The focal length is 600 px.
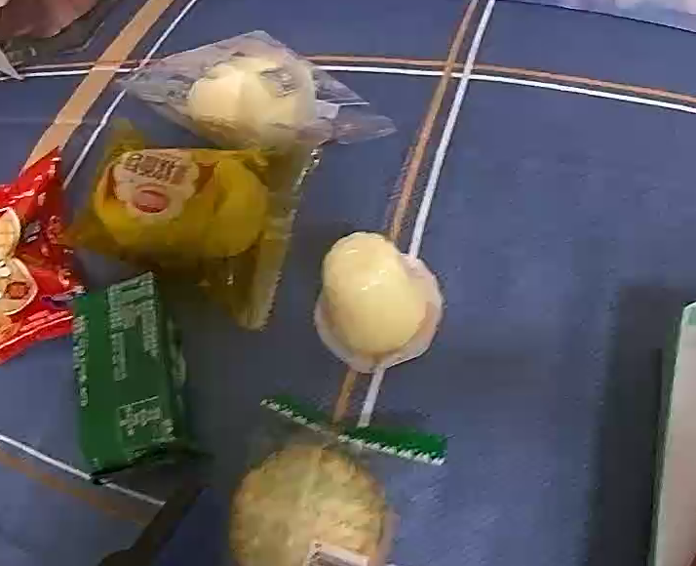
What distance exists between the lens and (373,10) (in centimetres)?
32.3

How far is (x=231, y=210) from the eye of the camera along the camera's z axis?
0.223 metres

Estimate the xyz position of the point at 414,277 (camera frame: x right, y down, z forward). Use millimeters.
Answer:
(24, -2, 212)

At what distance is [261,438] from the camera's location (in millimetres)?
210

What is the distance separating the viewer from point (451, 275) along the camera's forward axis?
226 mm

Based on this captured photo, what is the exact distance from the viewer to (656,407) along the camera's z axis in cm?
18.4

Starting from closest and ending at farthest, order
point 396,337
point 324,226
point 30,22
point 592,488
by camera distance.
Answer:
point 592,488 → point 396,337 → point 324,226 → point 30,22

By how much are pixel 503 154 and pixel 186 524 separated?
209 millimetres

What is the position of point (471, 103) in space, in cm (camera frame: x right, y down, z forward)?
(5.6, -8.5, 27.0)

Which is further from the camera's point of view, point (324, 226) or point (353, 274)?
point (324, 226)

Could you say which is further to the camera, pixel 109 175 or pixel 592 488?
pixel 109 175

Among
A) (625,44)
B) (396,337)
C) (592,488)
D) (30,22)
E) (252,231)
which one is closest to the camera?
(592,488)

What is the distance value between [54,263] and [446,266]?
0.172 meters

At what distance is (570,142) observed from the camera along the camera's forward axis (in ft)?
0.811

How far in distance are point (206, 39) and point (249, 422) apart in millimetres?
242

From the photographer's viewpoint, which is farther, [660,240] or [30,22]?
[30,22]

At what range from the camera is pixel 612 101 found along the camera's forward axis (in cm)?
25.6

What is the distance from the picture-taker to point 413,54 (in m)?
0.296

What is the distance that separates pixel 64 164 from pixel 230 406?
189mm

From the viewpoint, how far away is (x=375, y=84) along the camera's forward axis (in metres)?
0.288

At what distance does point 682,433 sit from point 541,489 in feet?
0.172

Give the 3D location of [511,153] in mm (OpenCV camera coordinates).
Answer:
(70, -57, 250)

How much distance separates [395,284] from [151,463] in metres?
0.108
